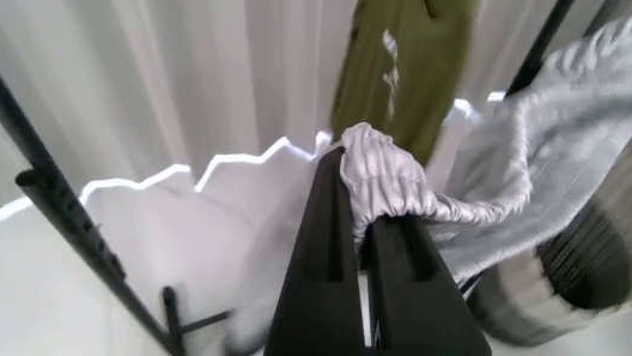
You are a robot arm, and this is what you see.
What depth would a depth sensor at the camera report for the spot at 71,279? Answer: From the viewpoint of this photo, the spot at 71,279 is 108.3 centimetres away.
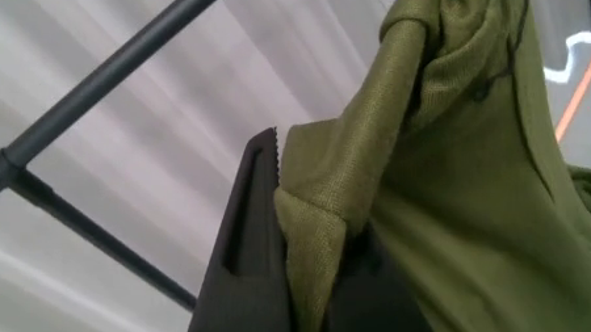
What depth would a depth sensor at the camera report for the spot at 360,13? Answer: From the viewpoint of this photo, the spot at 360,13 is 114.7 centimetres away.
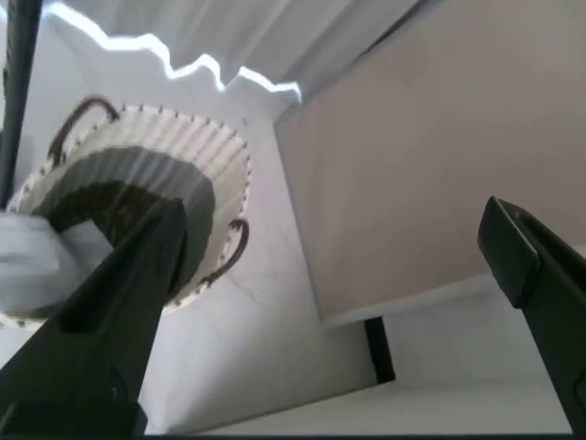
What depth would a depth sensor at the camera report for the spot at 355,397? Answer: From the viewpoint of this photo, the spot at 355,397 is 113.1 centimetres away.
